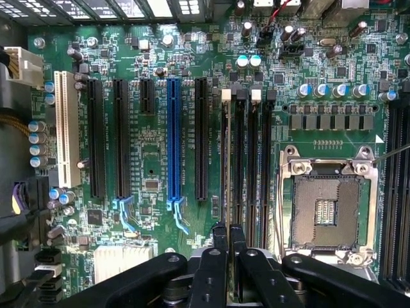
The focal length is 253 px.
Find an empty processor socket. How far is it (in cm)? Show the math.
Location: (327, 209)
Opposite edges: (324, 248), (327, 175)
Size in pixels = √((327 − 324)² + (248 − 175)²) = 73 px
Real size ≈ 5.6 cm
Distance from the camera = focal length × real size ÷ size in pixels = 253 × 5.6 ÷ 73 = 19.4 cm
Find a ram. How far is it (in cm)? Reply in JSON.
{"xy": [228, 160], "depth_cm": 19.0}
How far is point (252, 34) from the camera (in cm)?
18.5
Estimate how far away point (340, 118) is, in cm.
18.1
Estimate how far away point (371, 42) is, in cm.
18.2
